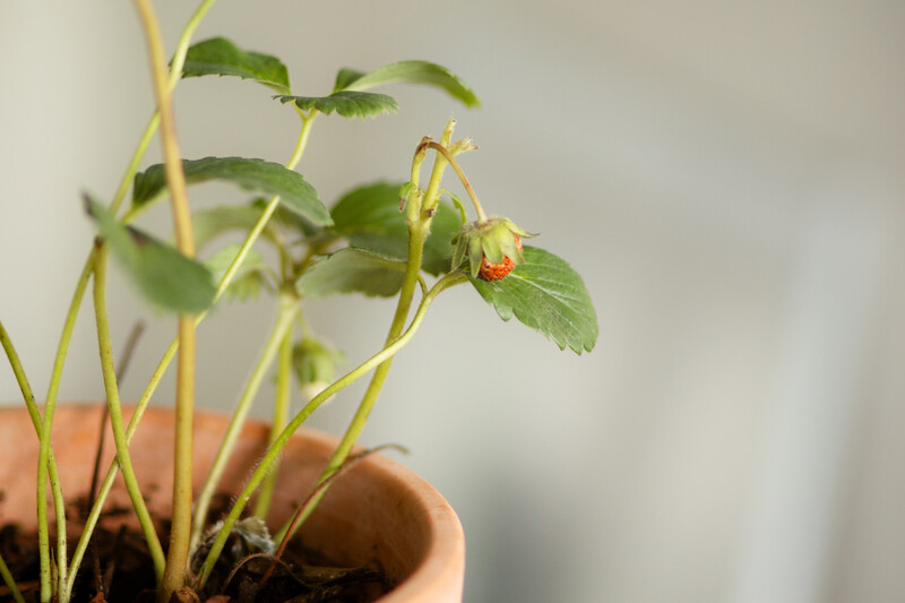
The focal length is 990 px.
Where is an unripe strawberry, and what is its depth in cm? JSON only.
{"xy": [490, 247], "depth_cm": 20.8}
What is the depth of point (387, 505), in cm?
24.2
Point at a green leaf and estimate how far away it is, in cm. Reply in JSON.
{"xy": [241, 178], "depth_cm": 18.8}
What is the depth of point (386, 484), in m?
0.24
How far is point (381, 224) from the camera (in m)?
0.29
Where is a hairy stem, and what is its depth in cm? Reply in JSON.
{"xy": [399, 319], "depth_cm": 23.0}
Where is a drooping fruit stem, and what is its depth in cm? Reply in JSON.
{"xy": [460, 175], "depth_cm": 20.4}
